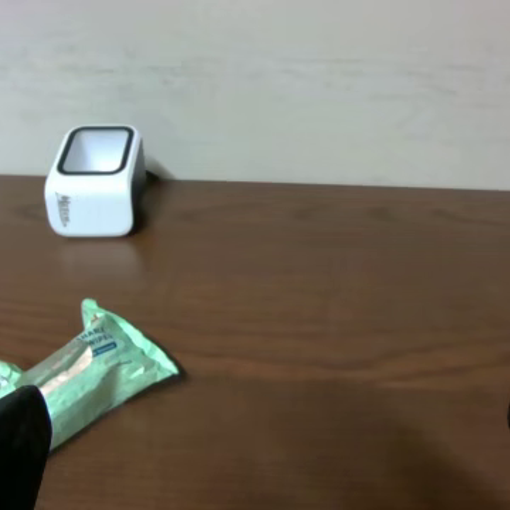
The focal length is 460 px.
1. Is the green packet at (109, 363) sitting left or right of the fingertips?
left
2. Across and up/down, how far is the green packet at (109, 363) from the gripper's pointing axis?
left 0.096 m and down 0.103 m
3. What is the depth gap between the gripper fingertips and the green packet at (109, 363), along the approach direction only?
0.151 m
